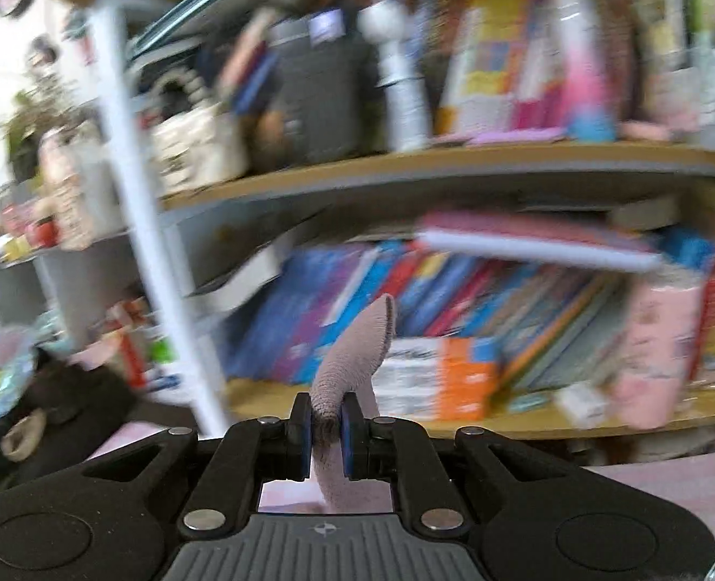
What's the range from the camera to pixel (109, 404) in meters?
Close to 0.55m.
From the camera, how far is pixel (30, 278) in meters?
Around 0.85m.
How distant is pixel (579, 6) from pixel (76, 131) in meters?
Best guess: 0.60m.
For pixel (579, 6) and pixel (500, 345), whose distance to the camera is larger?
My answer is pixel (500, 345).
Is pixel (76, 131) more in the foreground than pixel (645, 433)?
no
